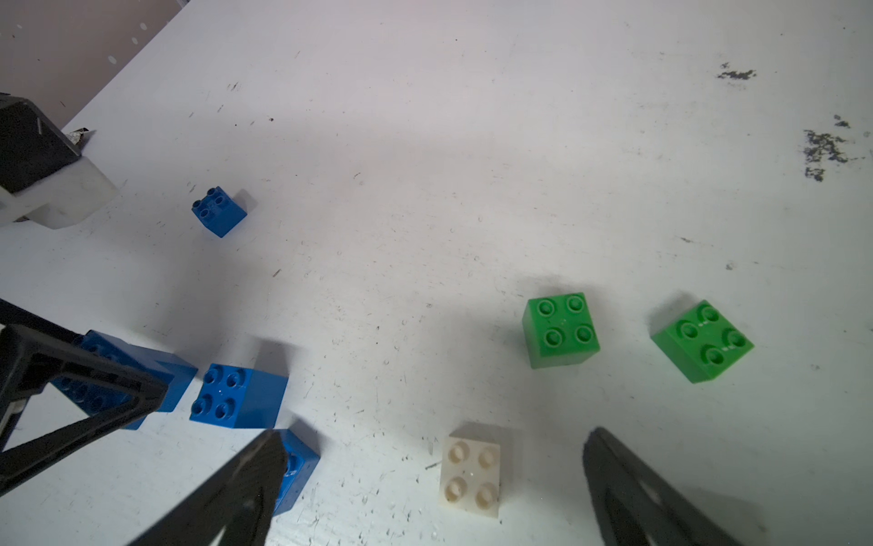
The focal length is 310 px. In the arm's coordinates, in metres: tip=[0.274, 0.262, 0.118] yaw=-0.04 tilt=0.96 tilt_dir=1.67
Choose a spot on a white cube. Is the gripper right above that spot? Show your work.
White cube: at (472, 470)
Going straight down, the gripper lands at: (464, 444)
Error right in the image ≈ 0.003 m
Error up in the image ≈ -0.012 m
Image right, in the arm's axes = (cos(yaw), sin(yaw)) = (cos(-0.04), sin(-0.04)) = (0.999, -0.040)
Image up, in the arm's axes = (-sin(yaw), cos(yaw)) = (0.040, 0.999)
Move = error right × image right + error up × image up = 0.003 × (0.999, -0.040) + (-0.012) × (0.040, 0.999) = (0.003, -0.012) m
Target = tip + move = (0.274, 0.262) + (0.003, -0.012) = (0.277, 0.250) m
Length of the move = √(0.003² + (-0.012)²) = 0.012 m
Lined up (within 0.02 m)? 0.012 < 0.02, so yes
